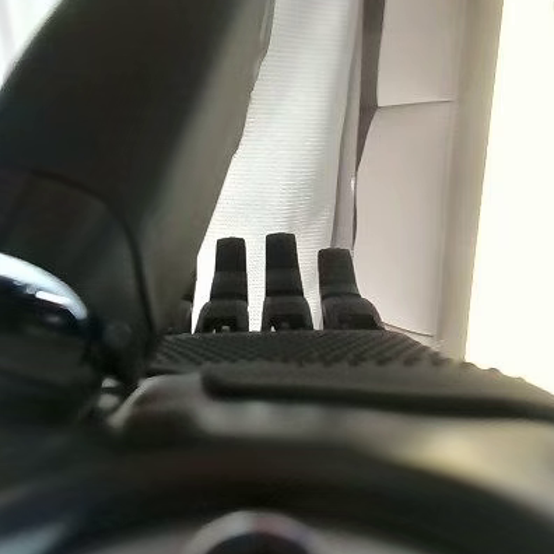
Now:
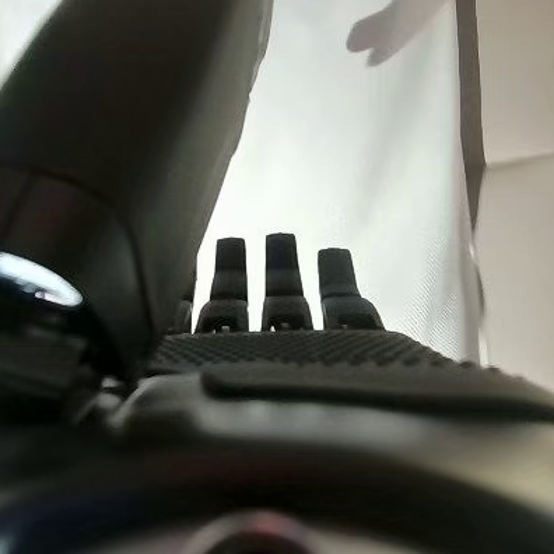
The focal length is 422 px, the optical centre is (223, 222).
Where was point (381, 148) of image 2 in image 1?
[265, 73]
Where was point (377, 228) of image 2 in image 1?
[253, 143]
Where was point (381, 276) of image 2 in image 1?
[253, 184]
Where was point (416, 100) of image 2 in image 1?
[301, 33]
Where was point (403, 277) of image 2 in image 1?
[272, 188]
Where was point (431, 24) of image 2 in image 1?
out of view
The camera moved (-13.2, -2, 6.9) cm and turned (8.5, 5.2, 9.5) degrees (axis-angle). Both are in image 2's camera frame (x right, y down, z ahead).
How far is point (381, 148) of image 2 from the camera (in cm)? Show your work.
Same point in image 1: (265, 73)
Lens distortion: small
With the camera's turn undone = (265, 73) rotated by (-8.5, -5.2, -9.5) degrees = (207, 139)
Parallax in x = 207 − 381 = -174 px
Pixels from centre = 207 − 223 = -16 px
Depth = (focal length × move right − pixels from centre × move ahead) / parallax = (422 × (-13.2) − (-16) × 6.9) / (-174) = (-5570.4 − (-110.4)) / (-174) = -5460 / (-174) = 31.4 cm
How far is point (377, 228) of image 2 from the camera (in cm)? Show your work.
Same point in image 1: (253, 143)
Lens distortion: small
With the camera's turn undone = (253, 143) rotated by (-8.5, -5.2, -9.5) degrees = (206, 206)
Parallax in x = 206 − 377 = -171 px
Pixels from centre = 206 − 223 = -17 px
Depth = (focal length × move right − pixels from centre × move ahead) / parallax = (422 × (-13.2) − (-17) × 6.9) / (-171) = (-5570.4 − (-117.3)) / (-171) = -5453.1 / (-171) = 31.9 cm
